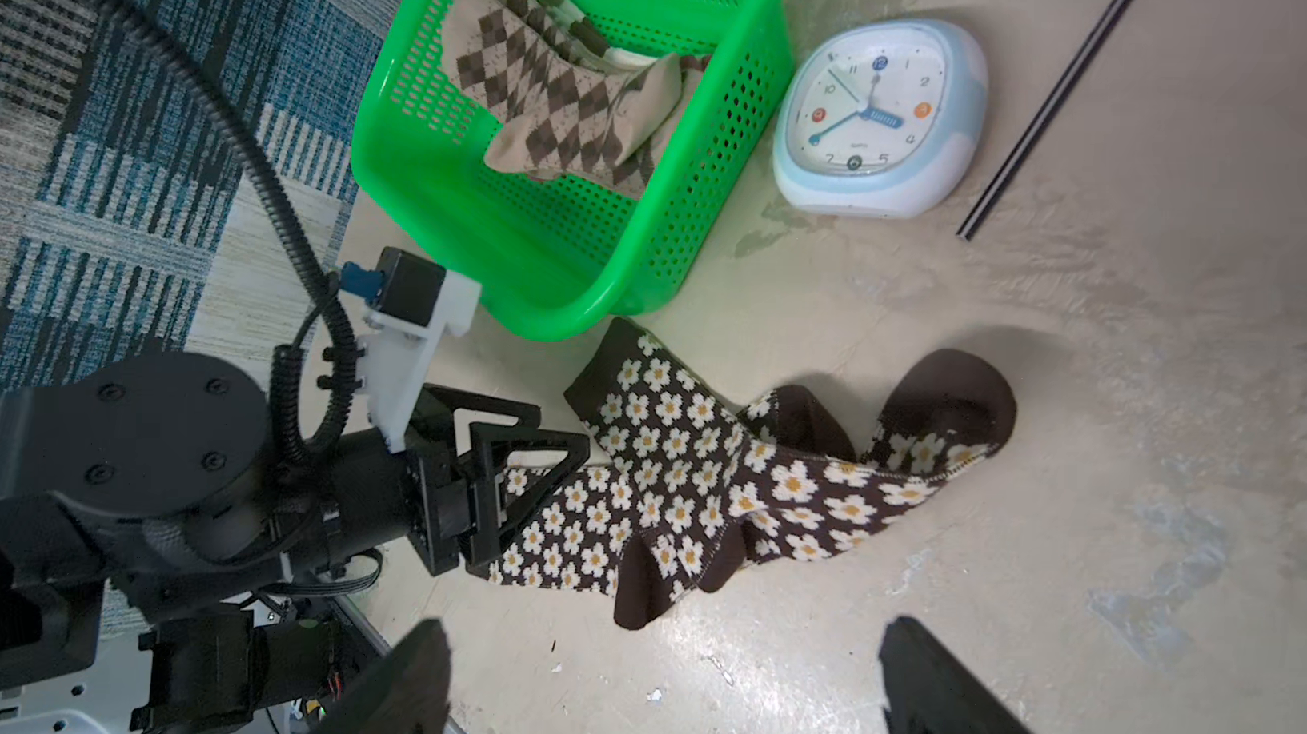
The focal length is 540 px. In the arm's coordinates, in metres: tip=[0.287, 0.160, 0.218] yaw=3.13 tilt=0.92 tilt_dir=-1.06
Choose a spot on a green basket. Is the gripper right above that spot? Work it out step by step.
Green basket: pixel (571, 313)
Where the gripper would land: (904, 575)
Gap right in the picture ≈ -0.131 m
Gap up in the picture ≈ 0.120 m
Picture right, in the arm's axes = (cos(yaw), sin(yaw)) = (cos(3.13), sin(3.13)) = (-1.000, 0.012)
Picture up, in the arm's axes = (-sin(yaw), cos(yaw)) = (-0.012, -1.000)
Move = gap right × picture right + gap up × picture up = -0.131 × (-1.000, 0.012) + 0.120 × (-0.012, -1.000) = (0.130, -0.122) m
Target = tip + move = (0.287, 0.160) + (0.130, -0.122) = (0.417, 0.038) m
Distance to move = √(0.130² + (-0.122)²) = 0.178 m
Lined up (within 0.02 m)? 0.178 ≥ 0.02, so no
